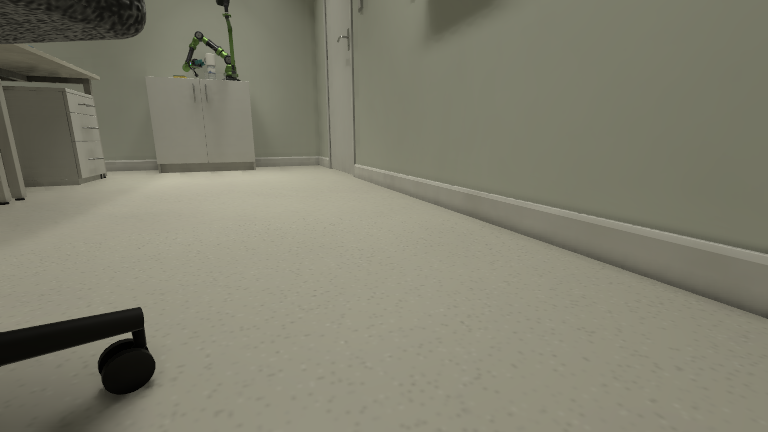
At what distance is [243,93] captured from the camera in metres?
3.151

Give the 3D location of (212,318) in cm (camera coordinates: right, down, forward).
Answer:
(-27.9, 16.7, 56.8)

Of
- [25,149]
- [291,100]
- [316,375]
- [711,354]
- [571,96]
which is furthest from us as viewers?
[291,100]

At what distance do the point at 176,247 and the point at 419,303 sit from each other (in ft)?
2.321

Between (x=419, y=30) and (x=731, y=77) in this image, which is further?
(x=419, y=30)

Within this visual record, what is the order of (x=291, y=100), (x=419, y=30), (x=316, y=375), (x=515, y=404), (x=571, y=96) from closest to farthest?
(x=515, y=404), (x=316, y=375), (x=571, y=96), (x=419, y=30), (x=291, y=100)

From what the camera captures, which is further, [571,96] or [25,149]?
[25,149]

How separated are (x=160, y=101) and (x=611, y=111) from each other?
3.301 m

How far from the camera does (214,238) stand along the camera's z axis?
102.9cm

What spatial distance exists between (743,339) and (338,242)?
81.2 cm

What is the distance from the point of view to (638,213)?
0.747 meters

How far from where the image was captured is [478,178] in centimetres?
125.7

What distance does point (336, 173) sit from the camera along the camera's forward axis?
9.803 feet

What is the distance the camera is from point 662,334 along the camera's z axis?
516 millimetres

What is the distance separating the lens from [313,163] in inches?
154.25

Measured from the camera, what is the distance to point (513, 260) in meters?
0.833

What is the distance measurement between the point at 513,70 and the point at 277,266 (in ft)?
2.887

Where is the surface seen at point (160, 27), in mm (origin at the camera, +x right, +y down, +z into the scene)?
(-2042, -1722, 3191)

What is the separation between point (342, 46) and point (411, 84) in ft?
4.445

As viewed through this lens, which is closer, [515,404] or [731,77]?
[515,404]

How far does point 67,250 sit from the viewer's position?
0.922 meters

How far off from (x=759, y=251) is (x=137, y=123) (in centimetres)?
408.5

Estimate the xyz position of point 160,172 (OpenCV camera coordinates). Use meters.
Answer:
(-1.956, -0.381, 3.058)
